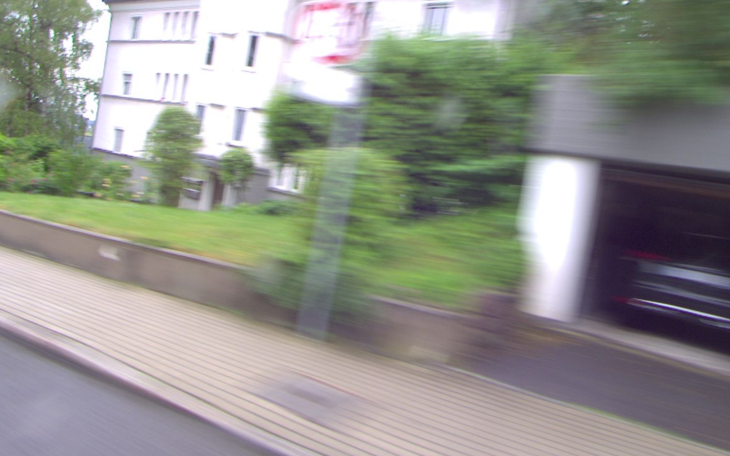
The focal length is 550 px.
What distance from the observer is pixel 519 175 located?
760 cm

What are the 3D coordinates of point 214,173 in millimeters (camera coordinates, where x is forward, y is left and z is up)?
(22504, 6074, 2133)

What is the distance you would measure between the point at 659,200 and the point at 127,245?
375 inches

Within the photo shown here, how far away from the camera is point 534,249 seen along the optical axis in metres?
6.51

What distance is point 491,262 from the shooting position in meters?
6.27

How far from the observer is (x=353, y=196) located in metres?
5.91

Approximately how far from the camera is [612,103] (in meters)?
5.37

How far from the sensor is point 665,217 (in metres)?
10.9

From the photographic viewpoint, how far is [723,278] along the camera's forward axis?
6247 mm

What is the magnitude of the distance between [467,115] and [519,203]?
1.87 meters

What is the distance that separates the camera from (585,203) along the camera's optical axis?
20.9 feet

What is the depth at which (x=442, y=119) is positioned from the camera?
8.27m

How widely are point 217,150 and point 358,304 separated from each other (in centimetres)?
1998

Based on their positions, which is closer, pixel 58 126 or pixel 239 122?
pixel 239 122

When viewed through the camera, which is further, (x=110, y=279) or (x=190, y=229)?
(x=190, y=229)

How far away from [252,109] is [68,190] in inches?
330

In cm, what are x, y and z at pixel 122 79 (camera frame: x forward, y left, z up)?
(3041, 1317, 781)

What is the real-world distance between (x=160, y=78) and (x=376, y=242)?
25.6 meters

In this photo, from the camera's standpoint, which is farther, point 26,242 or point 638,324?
point 26,242

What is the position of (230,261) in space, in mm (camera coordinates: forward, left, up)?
(6601, 1595, -379)

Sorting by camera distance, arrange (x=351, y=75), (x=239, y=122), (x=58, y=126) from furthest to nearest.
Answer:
(x=58, y=126) > (x=239, y=122) > (x=351, y=75)

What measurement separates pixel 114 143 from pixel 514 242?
2923 cm

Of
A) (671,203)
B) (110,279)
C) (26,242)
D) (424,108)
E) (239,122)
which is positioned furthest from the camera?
(239,122)
